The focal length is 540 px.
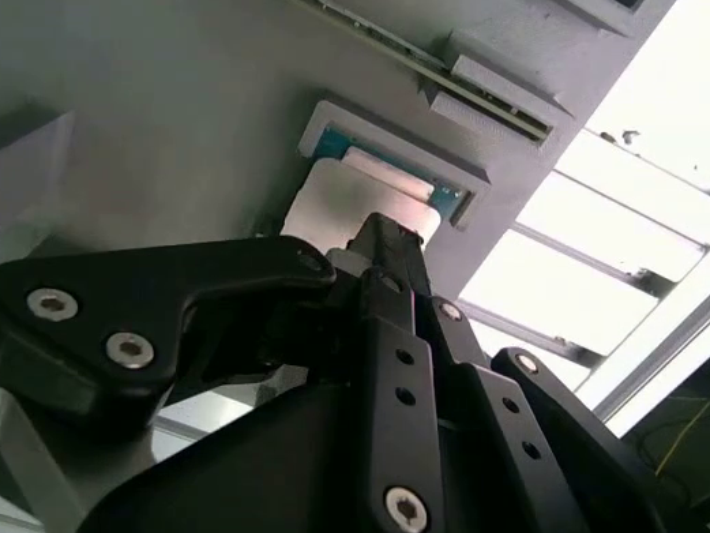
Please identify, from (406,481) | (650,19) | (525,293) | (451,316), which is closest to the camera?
(406,481)

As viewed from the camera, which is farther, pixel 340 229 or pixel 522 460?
pixel 340 229

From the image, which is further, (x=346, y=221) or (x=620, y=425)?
(x=620, y=425)

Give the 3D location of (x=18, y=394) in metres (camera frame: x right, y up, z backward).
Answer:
(-0.044, -0.017, -0.069)

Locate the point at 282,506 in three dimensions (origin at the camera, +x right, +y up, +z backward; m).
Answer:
(-0.009, -0.029, -0.065)

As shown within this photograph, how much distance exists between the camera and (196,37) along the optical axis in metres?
0.154

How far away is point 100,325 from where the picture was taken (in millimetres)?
72

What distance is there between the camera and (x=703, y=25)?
15.5 centimetres

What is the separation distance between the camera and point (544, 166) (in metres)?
0.171

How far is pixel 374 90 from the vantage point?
16.0 centimetres

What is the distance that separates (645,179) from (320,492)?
161 millimetres

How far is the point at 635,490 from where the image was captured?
0.090 metres

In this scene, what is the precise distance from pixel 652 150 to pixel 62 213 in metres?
0.198

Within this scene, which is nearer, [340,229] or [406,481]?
[406,481]

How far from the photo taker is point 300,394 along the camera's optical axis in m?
0.085

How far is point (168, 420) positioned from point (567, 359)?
0.585 feet

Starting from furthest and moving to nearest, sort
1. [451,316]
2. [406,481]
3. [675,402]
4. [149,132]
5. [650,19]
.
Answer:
[675,402] → [149,132] → [650,19] → [451,316] → [406,481]

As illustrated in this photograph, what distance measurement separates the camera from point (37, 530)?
0.974ft

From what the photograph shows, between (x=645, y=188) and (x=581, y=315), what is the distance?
5.3cm

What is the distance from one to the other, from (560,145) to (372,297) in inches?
3.65

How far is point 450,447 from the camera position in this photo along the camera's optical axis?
8.6 cm

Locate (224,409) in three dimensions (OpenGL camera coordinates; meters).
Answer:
(-0.058, -0.064, -0.239)

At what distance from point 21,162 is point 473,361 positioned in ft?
0.444
